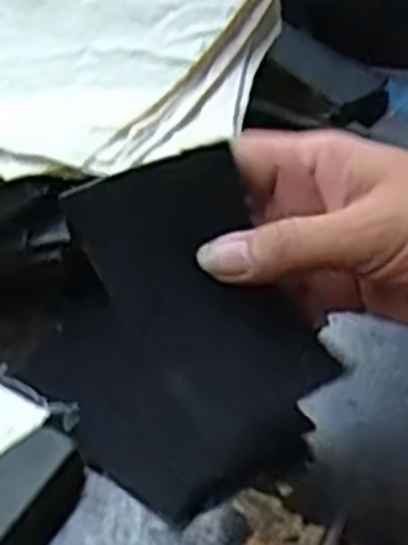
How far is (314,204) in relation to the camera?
356 mm

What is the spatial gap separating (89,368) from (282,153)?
13.9cm

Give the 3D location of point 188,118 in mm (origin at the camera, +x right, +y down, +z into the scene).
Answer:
(-7, -72, 449)

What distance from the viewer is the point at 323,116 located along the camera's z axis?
509 mm

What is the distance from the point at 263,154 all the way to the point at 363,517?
15.3 cm

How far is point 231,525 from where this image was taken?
38.2 centimetres

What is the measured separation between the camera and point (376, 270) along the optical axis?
333 millimetres

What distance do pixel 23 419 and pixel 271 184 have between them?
14.2 centimetres

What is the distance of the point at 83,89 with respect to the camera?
44.9 cm

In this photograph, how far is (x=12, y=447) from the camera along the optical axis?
15.23 inches

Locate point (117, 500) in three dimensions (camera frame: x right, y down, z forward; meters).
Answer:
(-0.036, 0.095, 0.395)

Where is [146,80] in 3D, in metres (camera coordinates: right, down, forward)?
(-0.026, -0.089, 0.447)

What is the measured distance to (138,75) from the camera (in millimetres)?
449

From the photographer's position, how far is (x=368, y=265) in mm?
333

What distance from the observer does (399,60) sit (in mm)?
588
